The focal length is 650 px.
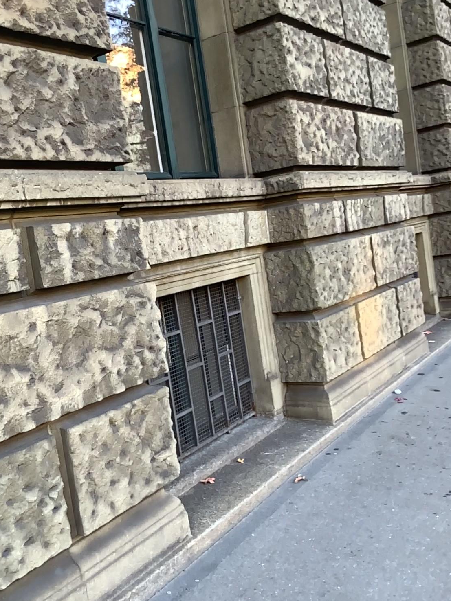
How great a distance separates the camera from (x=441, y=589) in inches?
104

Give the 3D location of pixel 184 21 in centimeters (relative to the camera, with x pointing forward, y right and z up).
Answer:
(455, -29, 199)

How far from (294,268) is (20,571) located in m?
2.82

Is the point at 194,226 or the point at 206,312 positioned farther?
the point at 206,312

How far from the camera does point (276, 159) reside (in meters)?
4.44

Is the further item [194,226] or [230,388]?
[230,388]

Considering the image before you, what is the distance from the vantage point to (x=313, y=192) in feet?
15.4

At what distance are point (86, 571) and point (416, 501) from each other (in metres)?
1.72

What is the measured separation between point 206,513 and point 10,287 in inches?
65.7

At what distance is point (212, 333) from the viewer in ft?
14.1

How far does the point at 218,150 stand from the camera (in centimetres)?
456

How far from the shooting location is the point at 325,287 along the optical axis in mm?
4690

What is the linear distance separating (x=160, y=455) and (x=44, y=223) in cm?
123

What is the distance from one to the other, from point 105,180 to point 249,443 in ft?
6.94

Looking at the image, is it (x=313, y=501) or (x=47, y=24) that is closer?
(x=47, y=24)

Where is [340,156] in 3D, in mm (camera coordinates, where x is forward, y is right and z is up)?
(4933, 886, 1109)

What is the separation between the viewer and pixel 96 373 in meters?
2.73

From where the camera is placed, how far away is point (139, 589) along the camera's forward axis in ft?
9.23

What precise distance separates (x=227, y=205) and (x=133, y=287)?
1356mm

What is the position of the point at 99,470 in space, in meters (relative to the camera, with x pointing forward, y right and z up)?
(2.74, -0.53, -0.71)

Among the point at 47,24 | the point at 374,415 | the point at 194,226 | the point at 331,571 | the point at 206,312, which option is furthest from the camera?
the point at 374,415

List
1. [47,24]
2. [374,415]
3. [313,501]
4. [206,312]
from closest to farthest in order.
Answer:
[47,24]
[313,501]
[206,312]
[374,415]

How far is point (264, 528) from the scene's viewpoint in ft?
10.9
